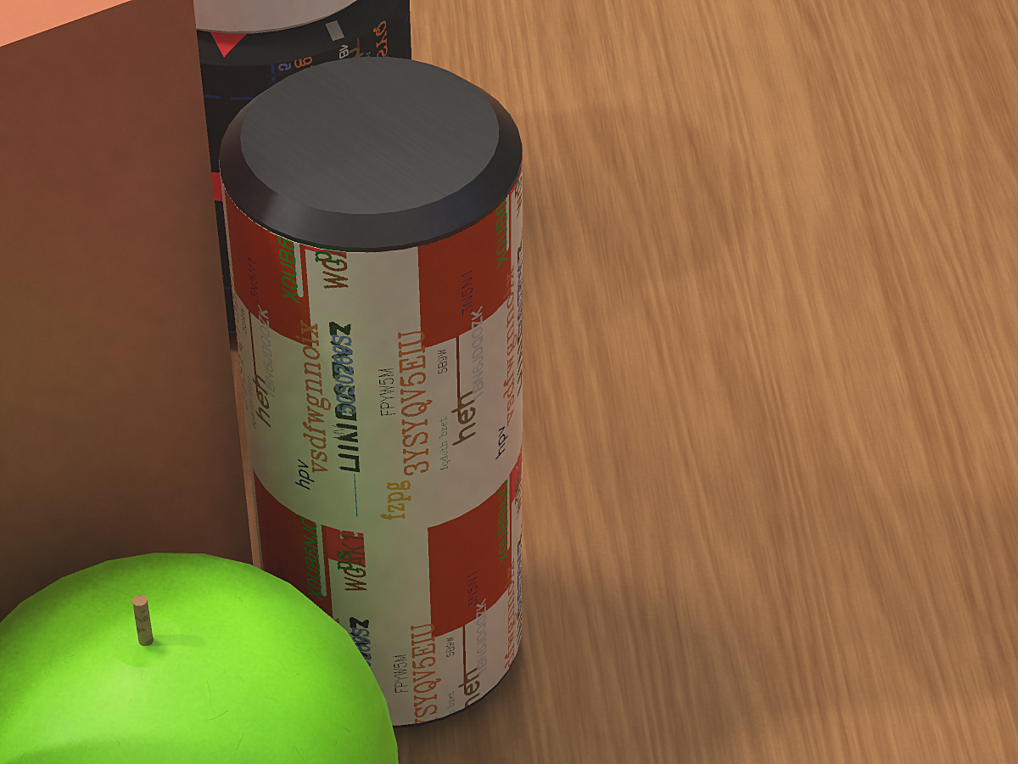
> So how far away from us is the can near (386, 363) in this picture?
43.2 centimetres
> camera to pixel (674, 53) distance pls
67.7 centimetres
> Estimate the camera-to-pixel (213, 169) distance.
55.1 centimetres
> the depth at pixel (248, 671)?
41.9 centimetres
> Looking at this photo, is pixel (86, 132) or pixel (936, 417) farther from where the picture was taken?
pixel (936, 417)
